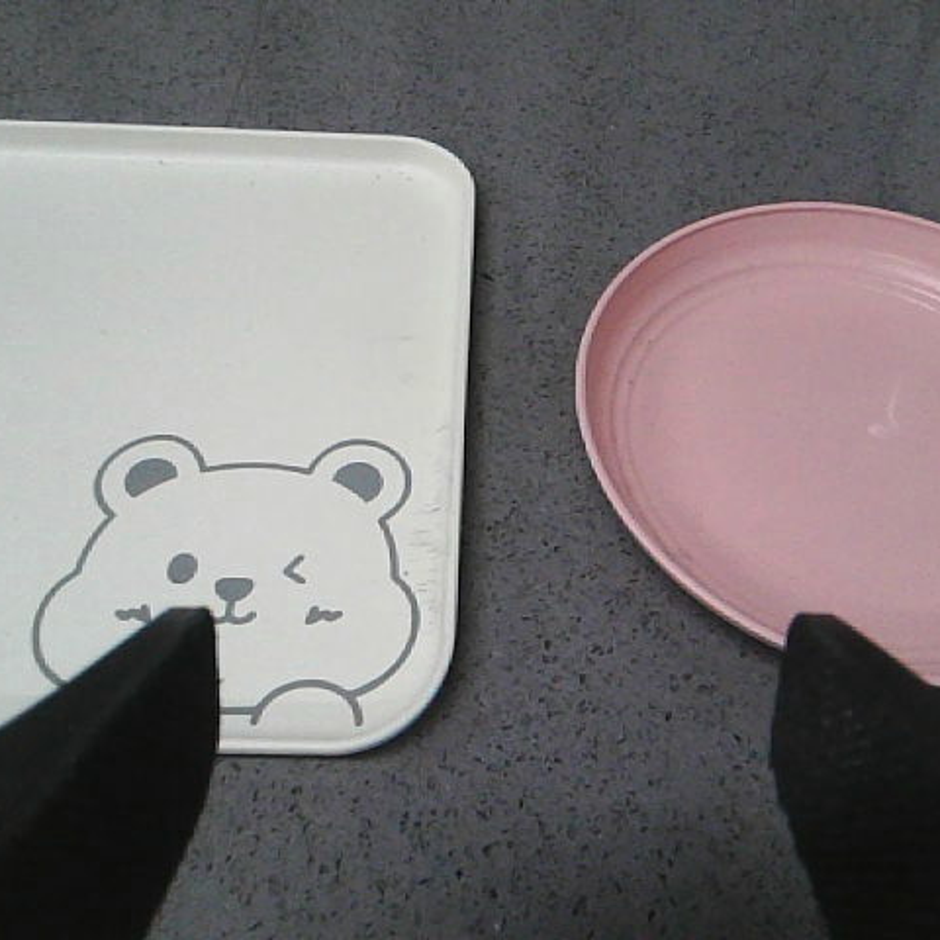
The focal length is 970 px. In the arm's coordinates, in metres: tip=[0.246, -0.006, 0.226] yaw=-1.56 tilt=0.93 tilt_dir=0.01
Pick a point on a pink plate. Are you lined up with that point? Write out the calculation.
Pink plate: pixel (852, 416)
Where the gripper would land if lowered vertically: (484, 884)
Error right in the picture ≈ 0.130 m
Error up in the picture ≈ 0.157 m
Picture right, in the arm's axes = (cos(yaw), sin(yaw)) = (cos(-1.56), sin(-1.56)) = (0.011, -1.000)
Picture up, in the arm's axes = (-sin(yaw), cos(yaw)) = (1.000, 0.011)
Move = error right × picture right + error up × picture up = 0.130 × (0.011, -1.000) + 0.157 × (1.000, 0.011) = (0.158, -0.128) m
Target = tip + move = (0.246, -0.006) + (0.158, -0.128) = (0.404, -0.134) m
Length of the move = √(0.158² + (-0.128)²) = 0.203 m
Lined up (within 0.02 m)? 0.203 ≥ 0.02, so no
